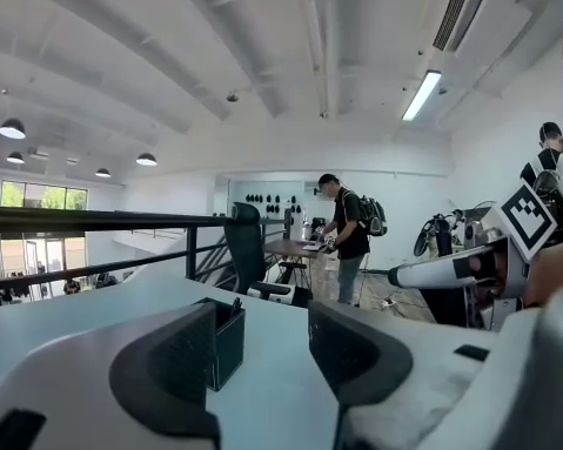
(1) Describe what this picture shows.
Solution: A wide-angle view past dark gripper fingers over a pale table shows a bright white room where a person in a cap and backpack stands at a desk, with robotic equipment on the right.
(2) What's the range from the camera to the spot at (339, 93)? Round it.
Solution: Its depth is about 3.1 metres.
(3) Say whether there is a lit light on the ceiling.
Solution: Yes, there is.
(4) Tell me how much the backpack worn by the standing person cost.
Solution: The photo doesn't show what the backpack cost, so I can't tell.
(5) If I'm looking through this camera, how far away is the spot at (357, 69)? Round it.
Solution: It's about 2.4 metres away.
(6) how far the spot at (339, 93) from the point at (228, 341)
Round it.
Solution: About 4.3 metres.
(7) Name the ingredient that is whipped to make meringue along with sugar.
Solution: Egg whites.
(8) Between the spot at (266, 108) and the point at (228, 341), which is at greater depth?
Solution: The spot at (266, 108) is the more distant one.
